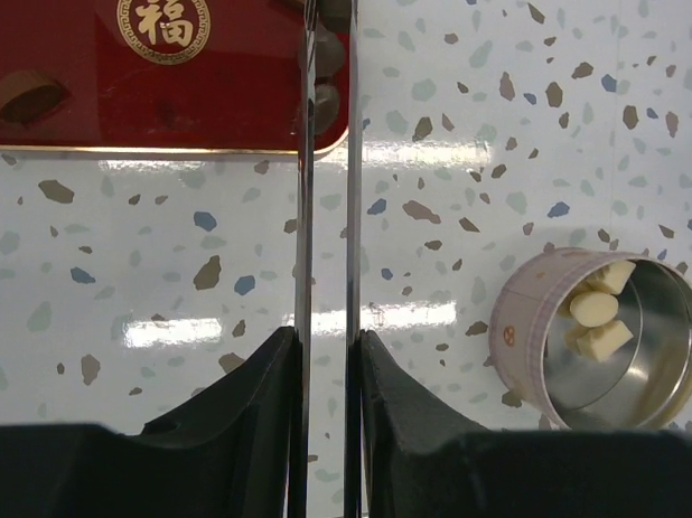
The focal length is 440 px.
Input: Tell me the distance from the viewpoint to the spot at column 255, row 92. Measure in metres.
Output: 0.29
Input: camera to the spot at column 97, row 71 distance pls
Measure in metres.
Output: 0.27
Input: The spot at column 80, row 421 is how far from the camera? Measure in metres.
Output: 0.29
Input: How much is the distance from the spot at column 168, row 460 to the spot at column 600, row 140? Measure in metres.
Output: 0.39
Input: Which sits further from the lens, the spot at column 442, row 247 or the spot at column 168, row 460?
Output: spot at column 442, row 247
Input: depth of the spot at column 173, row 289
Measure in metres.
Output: 0.30
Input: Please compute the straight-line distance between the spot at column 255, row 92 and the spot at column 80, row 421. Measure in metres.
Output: 0.25
